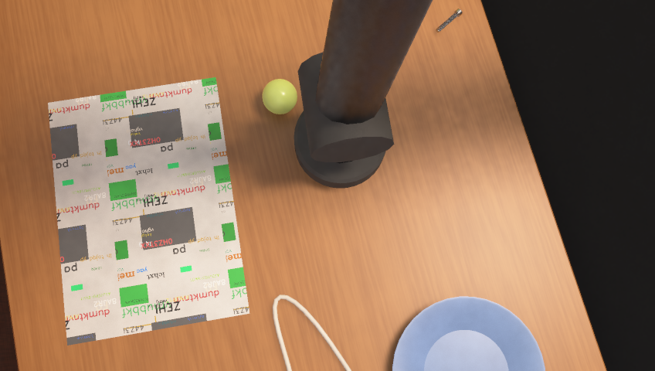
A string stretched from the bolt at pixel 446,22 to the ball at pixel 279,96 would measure 24.3 cm.
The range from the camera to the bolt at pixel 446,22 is 79.7 cm.
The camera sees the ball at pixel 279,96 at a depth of 73.4 cm.
